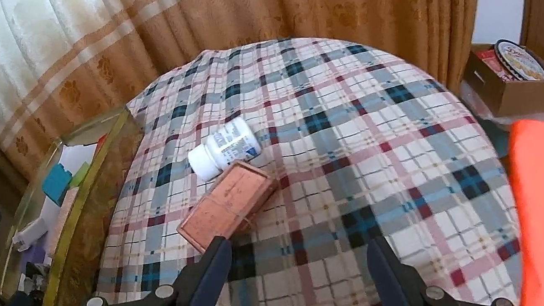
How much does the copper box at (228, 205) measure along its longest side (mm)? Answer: 73
